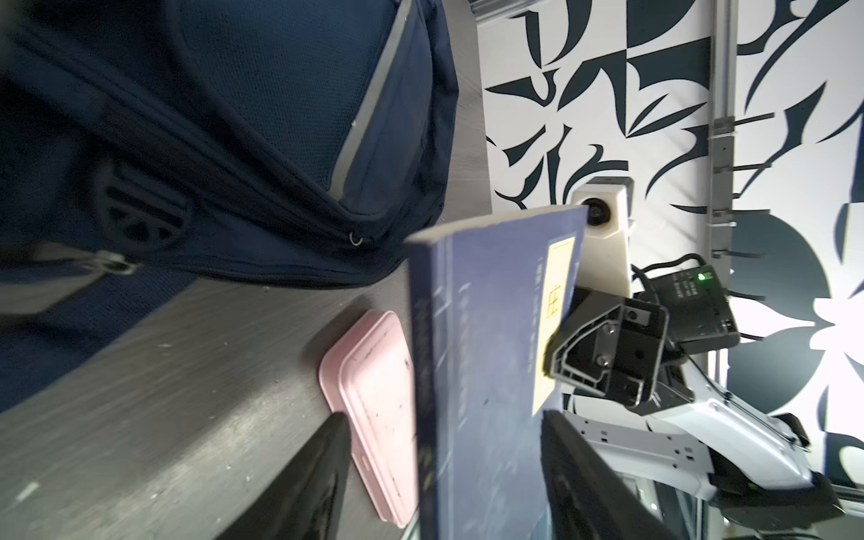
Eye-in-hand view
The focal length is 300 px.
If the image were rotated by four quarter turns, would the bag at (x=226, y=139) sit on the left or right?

Left.

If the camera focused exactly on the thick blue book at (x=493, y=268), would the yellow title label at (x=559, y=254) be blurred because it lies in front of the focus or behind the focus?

Behind the focus.

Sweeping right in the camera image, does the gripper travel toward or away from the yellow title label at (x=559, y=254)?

Toward.

